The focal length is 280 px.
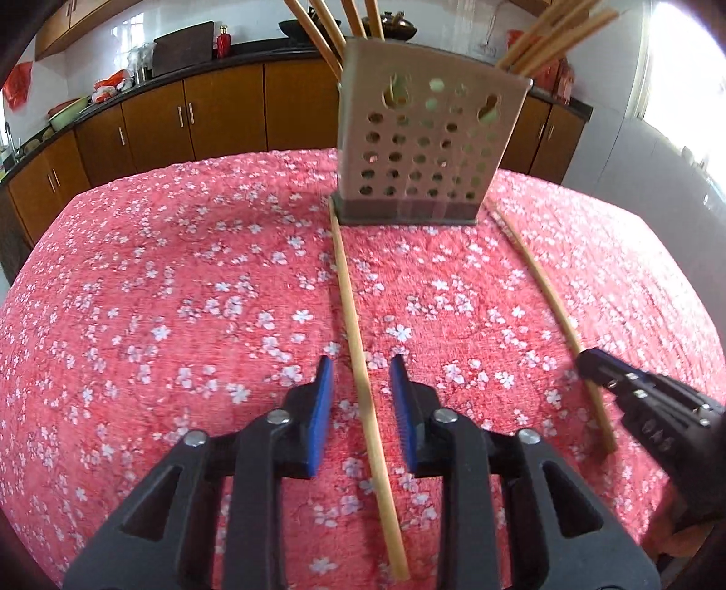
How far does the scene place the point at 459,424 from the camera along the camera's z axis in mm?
72

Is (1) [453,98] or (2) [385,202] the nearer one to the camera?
(1) [453,98]

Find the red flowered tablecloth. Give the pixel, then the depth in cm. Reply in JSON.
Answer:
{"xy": [181, 295], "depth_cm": 16.1}

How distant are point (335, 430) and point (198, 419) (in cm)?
7.1

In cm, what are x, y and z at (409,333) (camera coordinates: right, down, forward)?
(2.8, 2.2, 15.9)

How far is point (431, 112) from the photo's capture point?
0.15 m

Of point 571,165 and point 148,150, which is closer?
point 148,150

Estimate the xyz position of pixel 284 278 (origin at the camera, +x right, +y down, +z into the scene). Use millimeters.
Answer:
(-51, -12, 179)

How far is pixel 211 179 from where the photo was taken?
0.858 ft

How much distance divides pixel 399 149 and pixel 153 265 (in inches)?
8.18

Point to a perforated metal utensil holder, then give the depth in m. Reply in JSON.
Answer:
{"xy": [426, 149], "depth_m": 0.177}

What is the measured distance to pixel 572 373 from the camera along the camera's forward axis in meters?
0.15

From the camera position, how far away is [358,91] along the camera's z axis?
13.7 centimetres

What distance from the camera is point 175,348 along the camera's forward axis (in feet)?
0.45

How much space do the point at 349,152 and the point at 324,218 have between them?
6.5cm

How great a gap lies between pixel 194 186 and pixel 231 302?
0.608 feet

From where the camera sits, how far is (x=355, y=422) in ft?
0.41

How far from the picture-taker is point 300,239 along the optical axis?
206mm

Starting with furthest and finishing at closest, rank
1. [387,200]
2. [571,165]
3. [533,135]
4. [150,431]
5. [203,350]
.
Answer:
[571,165]
[533,135]
[387,200]
[203,350]
[150,431]
